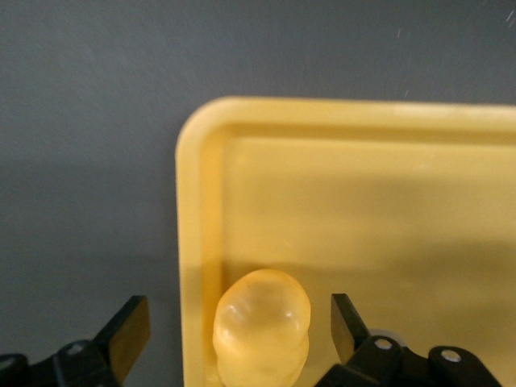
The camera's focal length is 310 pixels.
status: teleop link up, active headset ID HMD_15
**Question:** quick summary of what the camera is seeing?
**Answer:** A robot gripper's two black fingers are over the edge of a yellow tray on a dark grey surface, with a shiny, lumpy yellowish object in the tray.

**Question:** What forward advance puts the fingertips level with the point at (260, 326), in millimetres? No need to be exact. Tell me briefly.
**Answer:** 24 mm forward.

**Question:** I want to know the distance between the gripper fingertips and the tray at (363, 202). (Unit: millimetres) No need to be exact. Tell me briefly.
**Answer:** Approximately 118 mm.

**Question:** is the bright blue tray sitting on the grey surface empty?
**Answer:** It's yellow, and not empty.

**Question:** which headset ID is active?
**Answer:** The active headset ID is HMD_15.

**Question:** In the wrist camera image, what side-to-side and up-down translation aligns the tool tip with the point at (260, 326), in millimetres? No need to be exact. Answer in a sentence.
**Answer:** Slide 10 mm to the right and 19 mm down.

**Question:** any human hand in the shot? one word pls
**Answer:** No

